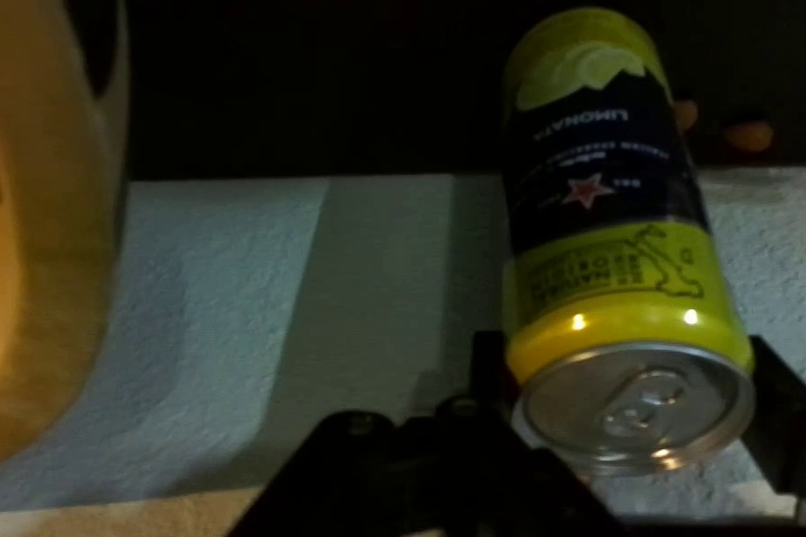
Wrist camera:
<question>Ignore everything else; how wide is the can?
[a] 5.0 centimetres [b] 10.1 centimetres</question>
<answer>[a]</answer>
